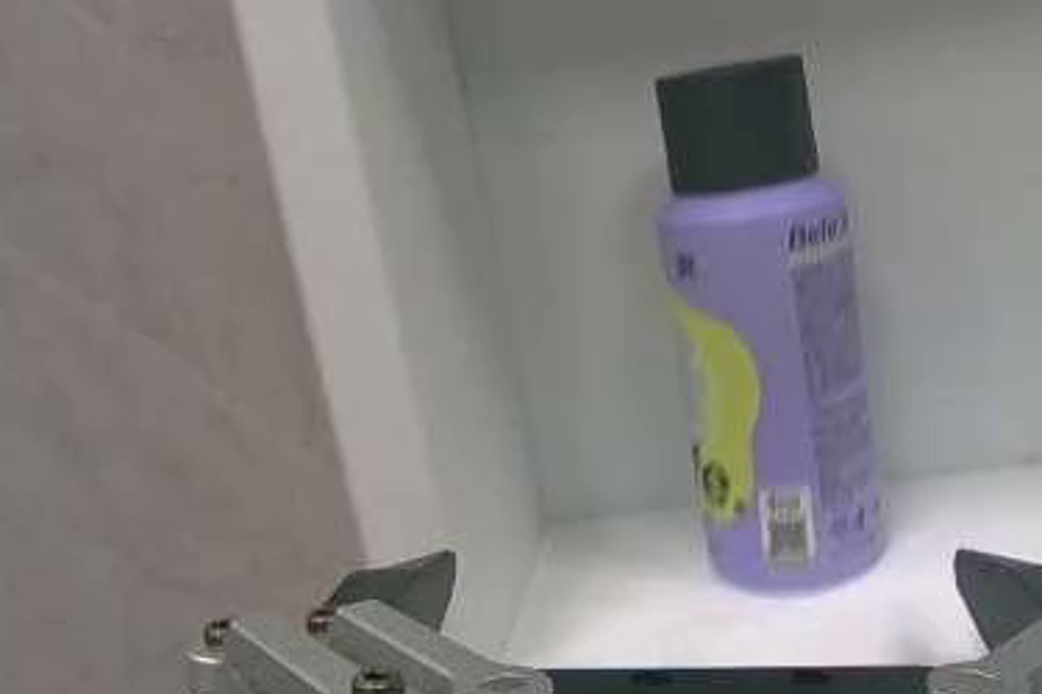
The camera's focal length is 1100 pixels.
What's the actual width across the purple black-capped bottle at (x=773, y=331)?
Probably around 0.041 meters.
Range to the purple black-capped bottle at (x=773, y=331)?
That's 0.244 meters.
